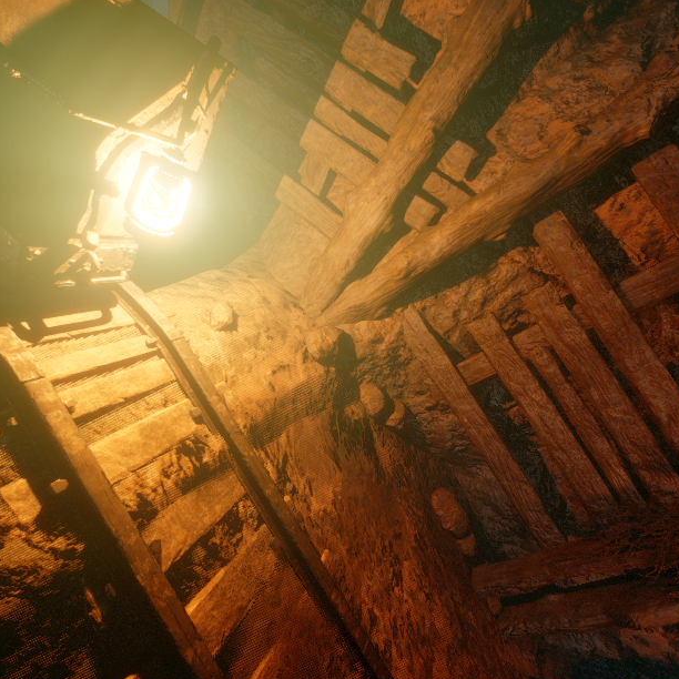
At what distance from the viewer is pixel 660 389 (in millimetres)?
2744

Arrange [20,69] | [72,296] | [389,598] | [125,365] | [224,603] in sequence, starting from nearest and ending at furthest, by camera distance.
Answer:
[20,69] → [224,603] → [125,365] → [72,296] → [389,598]

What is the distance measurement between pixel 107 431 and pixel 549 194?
308 cm

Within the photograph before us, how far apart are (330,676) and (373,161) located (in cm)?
379

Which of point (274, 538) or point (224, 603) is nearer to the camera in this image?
point (224, 603)

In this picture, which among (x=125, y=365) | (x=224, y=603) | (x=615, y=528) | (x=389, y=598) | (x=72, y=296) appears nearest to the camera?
(x=224, y=603)

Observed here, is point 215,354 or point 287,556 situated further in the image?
point 215,354

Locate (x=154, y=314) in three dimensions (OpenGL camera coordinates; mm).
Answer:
(-1082, 148, -2060)

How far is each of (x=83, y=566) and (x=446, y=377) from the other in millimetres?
2844

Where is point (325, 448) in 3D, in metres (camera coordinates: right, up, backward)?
(-0.11, -0.85, -2.78)

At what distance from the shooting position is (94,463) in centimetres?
144

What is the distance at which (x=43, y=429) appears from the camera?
1.42m

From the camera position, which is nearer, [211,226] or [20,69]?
[20,69]

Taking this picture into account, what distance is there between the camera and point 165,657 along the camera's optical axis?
137cm

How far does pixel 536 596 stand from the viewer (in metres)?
3.47

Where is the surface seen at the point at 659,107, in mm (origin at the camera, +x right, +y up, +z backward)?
(1930, 1405, -2150)

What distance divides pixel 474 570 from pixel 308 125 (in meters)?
4.68

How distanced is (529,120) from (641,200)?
1040 millimetres

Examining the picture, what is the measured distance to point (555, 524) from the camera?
10.9 ft

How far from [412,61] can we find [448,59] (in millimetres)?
424

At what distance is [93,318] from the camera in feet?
6.23

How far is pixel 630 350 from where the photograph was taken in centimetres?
275

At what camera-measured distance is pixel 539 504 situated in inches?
131
